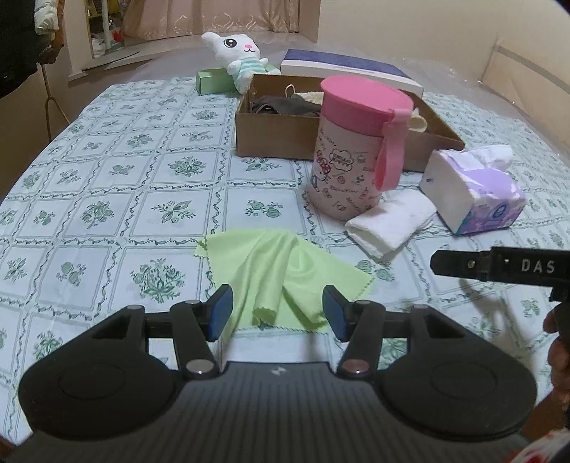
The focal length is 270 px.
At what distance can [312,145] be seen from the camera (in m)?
0.334

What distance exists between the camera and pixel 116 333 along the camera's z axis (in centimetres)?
7.3

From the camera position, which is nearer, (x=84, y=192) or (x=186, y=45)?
(x=84, y=192)

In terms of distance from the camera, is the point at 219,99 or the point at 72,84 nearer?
the point at 219,99

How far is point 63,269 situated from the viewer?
20.7 centimetres

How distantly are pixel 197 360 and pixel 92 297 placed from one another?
7.99 inches

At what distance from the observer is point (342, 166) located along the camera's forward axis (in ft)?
0.793

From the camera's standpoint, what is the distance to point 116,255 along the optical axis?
0.228 meters

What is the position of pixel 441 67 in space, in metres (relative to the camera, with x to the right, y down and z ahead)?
(0.903, -0.873, 1.063)

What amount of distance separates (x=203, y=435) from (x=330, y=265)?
0.211 meters

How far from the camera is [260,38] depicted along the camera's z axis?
4.350ft

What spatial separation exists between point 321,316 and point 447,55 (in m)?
1.808

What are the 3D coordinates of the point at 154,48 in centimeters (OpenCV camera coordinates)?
(-74.5, -106.7, 121.2)

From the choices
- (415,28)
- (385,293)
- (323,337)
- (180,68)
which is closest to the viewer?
(323,337)

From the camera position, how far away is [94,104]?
48.5 cm

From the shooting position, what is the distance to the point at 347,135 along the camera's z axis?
21.8cm

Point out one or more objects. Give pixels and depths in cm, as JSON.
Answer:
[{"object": "pink Hello Kitty cup", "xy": [360, 150], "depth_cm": 22.1}, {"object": "blue-white flat box", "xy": [349, 70], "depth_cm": 54.0}, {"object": "crumpled light green cloth", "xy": [281, 270], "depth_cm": 21.6}, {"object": "green box", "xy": [213, 82], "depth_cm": 52.2}, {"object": "white plush bunny", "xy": [238, 56], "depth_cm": 46.8}, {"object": "brown cardboard box", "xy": [277, 136], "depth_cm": 32.6}]

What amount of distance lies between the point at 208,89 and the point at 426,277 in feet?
1.830
